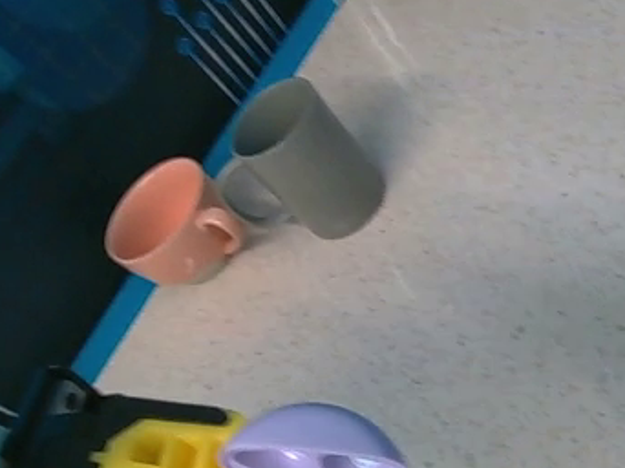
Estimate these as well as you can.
### Can you tell how far the spot at [423, 361] is from the camera, in centimetres?
48.8

### Am I right that the spot at [262, 209] is closer to the camera than the spot at [624, 275], or not?
No

### How far away from the viewer does the spot at [130, 238] sit, in centimetres?
69.4

### Looking at this photo, what's the depth of the spot at [474, 437], in centimetres?
43.2

### Roughly how far is the spot at [624, 275] from the spot at [444, 286] in the actual scene, in centimetres?
12.2

### Can you tell how far the spot at [359, 128] is from the camera, in centimetres?
68.6

